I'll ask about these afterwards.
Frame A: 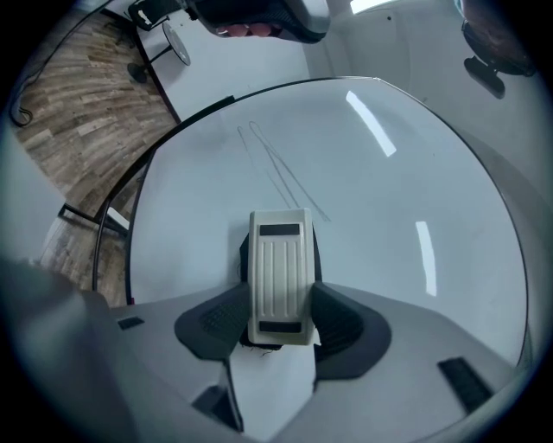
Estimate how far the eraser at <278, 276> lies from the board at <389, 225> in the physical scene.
~125 mm
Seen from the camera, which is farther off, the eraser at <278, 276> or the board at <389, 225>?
the board
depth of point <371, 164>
~145 mm
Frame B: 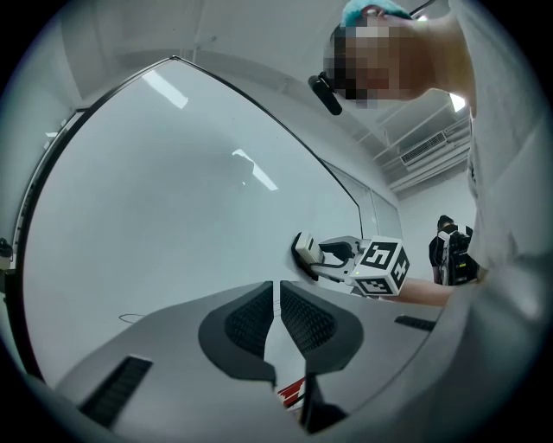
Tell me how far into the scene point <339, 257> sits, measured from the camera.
~305 mm
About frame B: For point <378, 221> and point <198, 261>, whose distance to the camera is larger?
point <378, 221>
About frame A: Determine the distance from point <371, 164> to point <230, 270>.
~220 mm
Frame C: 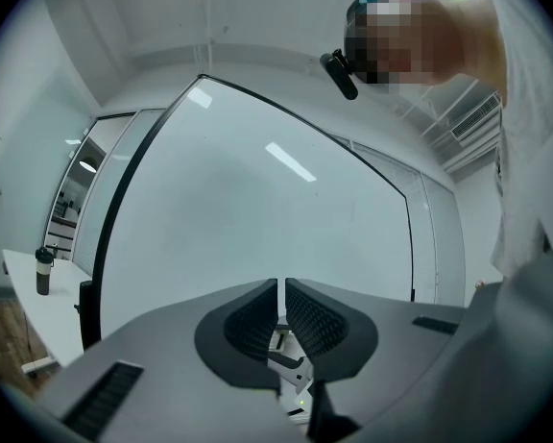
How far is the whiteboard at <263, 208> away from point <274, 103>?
~337 mm
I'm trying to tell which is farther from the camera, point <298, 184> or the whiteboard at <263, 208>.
point <298, 184>
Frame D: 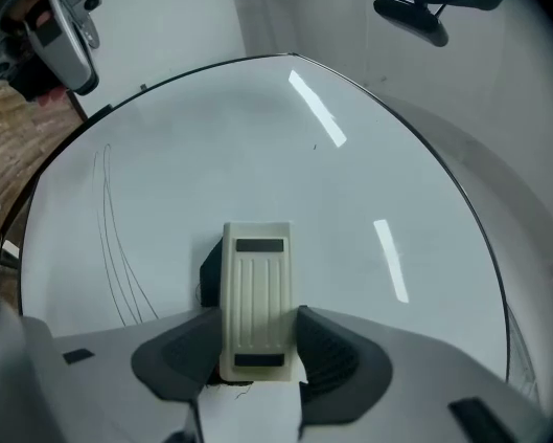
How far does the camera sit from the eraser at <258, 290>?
~92 mm
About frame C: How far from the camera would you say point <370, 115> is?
~1297 mm
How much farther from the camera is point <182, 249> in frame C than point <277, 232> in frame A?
120 mm
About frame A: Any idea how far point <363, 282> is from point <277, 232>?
~94 mm
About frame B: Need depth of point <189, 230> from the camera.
~159 mm
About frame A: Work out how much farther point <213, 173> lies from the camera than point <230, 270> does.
~60 mm
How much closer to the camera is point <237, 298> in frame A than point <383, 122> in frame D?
147 mm
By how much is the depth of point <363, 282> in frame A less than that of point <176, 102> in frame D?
117 mm
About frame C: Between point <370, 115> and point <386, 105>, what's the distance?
~629 mm
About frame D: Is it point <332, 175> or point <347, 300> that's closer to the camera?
point <347, 300>
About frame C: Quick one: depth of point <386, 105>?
~1422 mm
